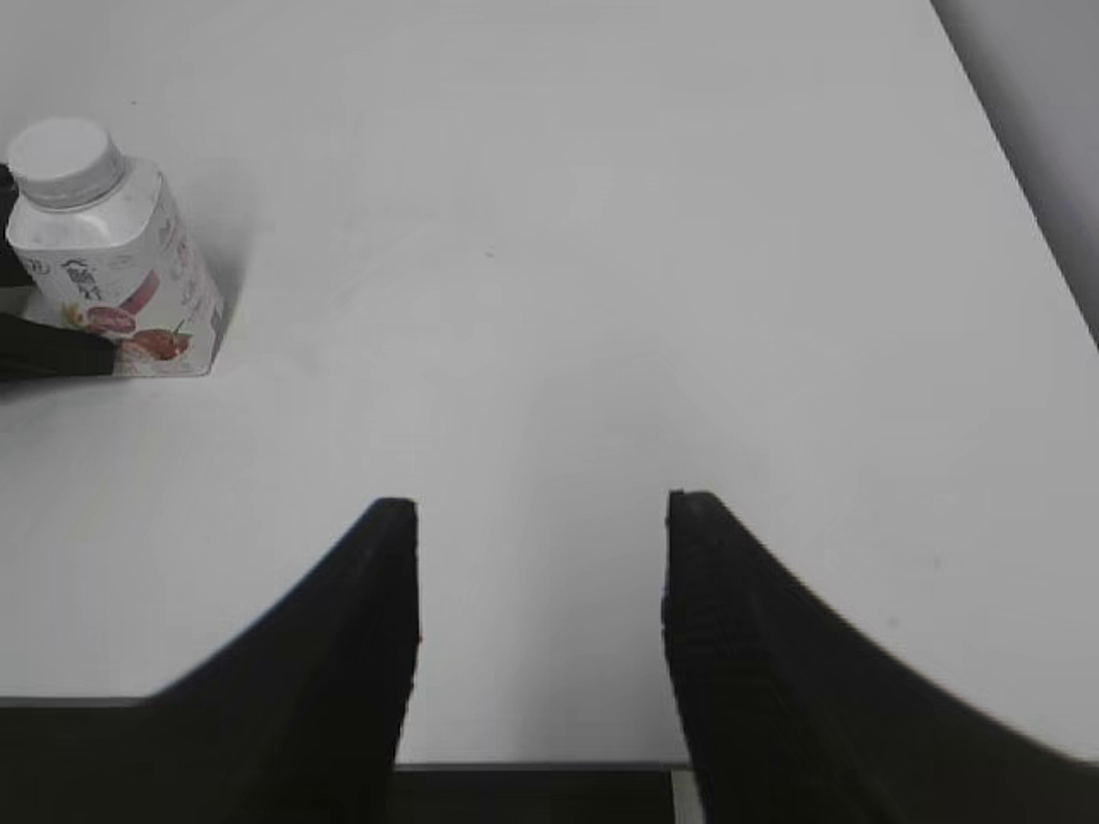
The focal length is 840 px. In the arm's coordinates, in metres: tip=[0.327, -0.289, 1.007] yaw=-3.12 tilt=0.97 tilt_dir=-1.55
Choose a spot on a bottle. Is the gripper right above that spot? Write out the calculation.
Bottle: at (121, 284)
Where the gripper would land: (529, 772)
Gap right in the image ≈ -0.173 m
Gap up in the image ≈ 0.183 m
Image right, in the arm's axes = (cos(yaw), sin(yaw)) = (cos(-3.12), sin(-3.12)) = (-1.000, -0.022)
Image up, in the arm's axes = (-sin(yaw), cos(yaw)) = (0.022, -1.000)
Move = gap right * image right + gap up * image up = -0.173 * (-1.000, -0.022) + 0.183 * (0.022, -1.000) = (0.177, -0.179) m
New position = tip + move = (0.327, -0.289) + (0.177, -0.179) = (0.504, -0.468) m
Length of the move = sqrt(0.177^2 + (-0.179)^2) = 0.252 m
Lined up (within 0.02 m)? 0.252 >= 0.02, so no
